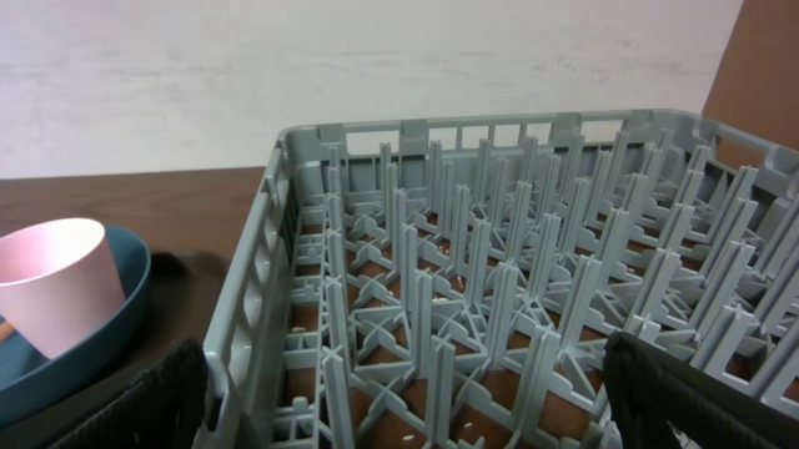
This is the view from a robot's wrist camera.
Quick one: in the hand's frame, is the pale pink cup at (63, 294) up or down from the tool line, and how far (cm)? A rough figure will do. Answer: 8 down
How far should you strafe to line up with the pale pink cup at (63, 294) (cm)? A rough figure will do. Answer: 21 left
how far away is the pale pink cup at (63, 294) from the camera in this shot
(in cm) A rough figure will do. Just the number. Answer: 26
